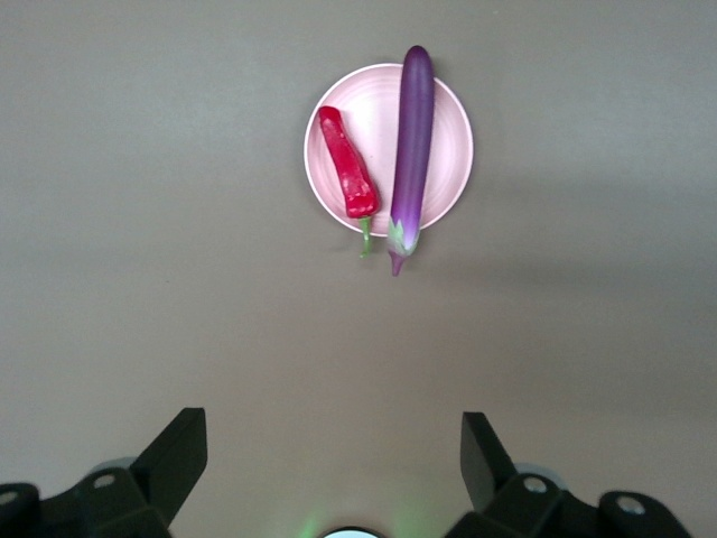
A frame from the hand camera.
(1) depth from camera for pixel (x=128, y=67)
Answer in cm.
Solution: Close to 52.4 centimeters.
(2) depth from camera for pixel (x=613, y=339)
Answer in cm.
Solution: Close to 59.2 centimeters.
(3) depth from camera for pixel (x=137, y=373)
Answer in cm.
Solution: Close to 64.6 centimeters.
